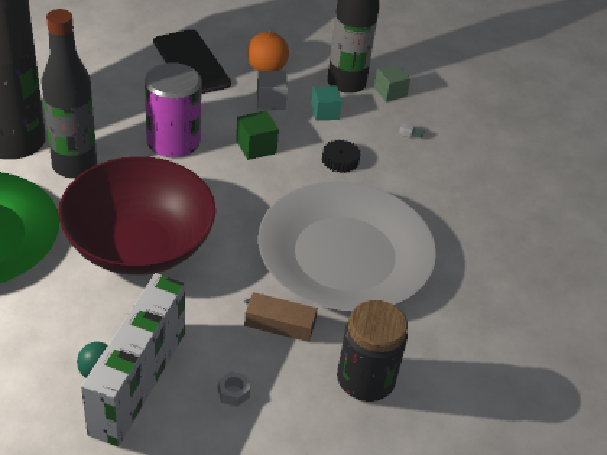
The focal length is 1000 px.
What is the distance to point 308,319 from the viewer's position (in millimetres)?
1149

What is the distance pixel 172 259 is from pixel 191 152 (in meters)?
0.26

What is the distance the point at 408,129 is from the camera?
1428mm

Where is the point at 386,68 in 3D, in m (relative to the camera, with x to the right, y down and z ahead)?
(0.123, -0.235, 1.488)

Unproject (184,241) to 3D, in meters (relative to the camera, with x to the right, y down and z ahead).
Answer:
(-0.148, 0.018, 1.241)

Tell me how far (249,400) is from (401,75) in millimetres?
599

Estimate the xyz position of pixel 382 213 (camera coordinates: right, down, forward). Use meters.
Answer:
(0.103, -0.019, 1.306)

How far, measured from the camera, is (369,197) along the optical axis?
131.7 cm

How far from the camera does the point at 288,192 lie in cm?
133.4

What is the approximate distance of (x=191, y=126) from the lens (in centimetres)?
133.2

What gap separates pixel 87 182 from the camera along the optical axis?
124.6cm

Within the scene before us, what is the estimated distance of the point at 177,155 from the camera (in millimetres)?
1355

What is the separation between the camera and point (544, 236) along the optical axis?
1319 mm

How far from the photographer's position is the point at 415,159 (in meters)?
1.41
